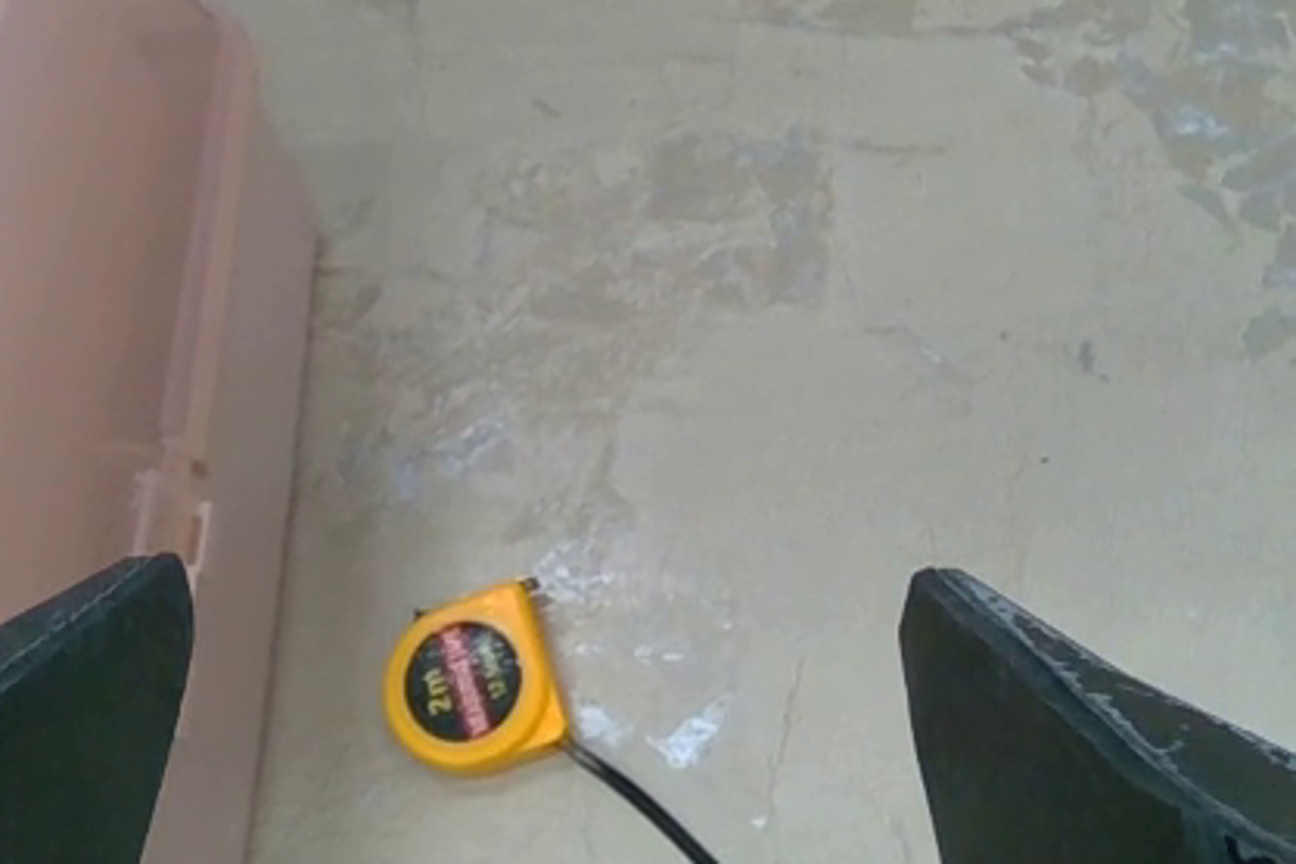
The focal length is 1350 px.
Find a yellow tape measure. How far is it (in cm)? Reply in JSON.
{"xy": [470, 685], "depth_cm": 44.0}
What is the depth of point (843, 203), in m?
0.519
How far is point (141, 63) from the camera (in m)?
0.406
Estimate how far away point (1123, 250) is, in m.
0.490
